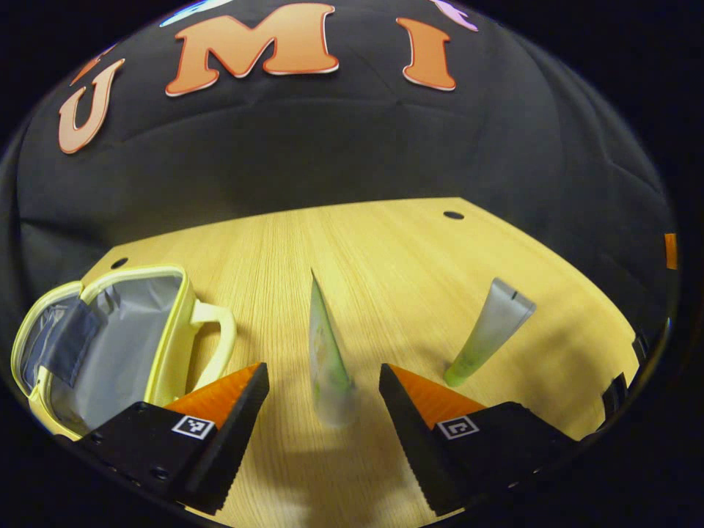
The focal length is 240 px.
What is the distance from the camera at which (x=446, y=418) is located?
0.076m

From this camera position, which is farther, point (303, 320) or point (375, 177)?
point (375, 177)

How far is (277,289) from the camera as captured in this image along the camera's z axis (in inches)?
12.45

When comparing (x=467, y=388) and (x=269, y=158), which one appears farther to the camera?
(x=269, y=158)

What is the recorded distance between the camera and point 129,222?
1.402 ft

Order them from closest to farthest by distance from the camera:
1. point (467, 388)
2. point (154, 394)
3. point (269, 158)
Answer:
1. point (154, 394)
2. point (467, 388)
3. point (269, 158)

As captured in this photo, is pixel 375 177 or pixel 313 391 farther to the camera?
pixel 375 177

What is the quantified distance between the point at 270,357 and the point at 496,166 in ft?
2.816

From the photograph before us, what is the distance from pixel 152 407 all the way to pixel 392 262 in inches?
14.14

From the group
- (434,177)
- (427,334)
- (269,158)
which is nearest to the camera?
(427,334)

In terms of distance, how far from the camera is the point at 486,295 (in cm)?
29.8

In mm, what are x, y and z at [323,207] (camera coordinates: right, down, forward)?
(-73, -167, 594)

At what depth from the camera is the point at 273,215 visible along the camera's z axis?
0.559m

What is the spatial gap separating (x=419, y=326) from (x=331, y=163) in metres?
0.453

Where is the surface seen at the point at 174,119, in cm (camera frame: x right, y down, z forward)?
(-37.4, -37.4, 30.5)

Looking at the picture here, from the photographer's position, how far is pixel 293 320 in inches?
10.43

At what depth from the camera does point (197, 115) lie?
1.068 ft

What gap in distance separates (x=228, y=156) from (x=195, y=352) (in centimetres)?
46.0

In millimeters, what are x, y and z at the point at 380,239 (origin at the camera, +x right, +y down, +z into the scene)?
(54, -53, 440)

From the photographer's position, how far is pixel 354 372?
205 mm

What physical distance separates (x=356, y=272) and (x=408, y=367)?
182mm

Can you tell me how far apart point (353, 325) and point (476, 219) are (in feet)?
1.554

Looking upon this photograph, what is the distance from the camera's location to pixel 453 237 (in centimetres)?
44.9
